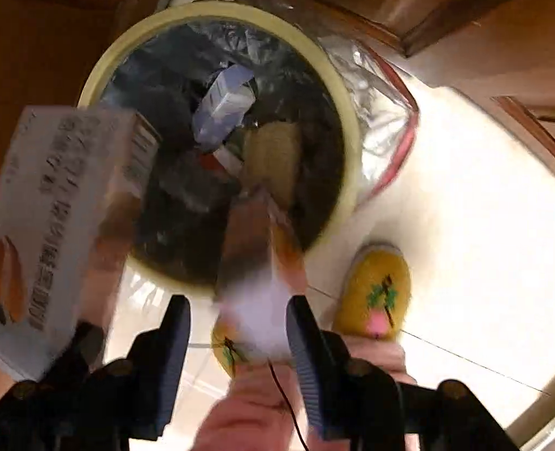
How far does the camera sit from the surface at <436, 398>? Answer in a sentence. I'd estimate 2.9 inches.
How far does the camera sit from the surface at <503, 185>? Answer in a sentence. I'd estimate 17.4 inches.
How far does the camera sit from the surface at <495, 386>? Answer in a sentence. I'd estimate 23.3 inches.
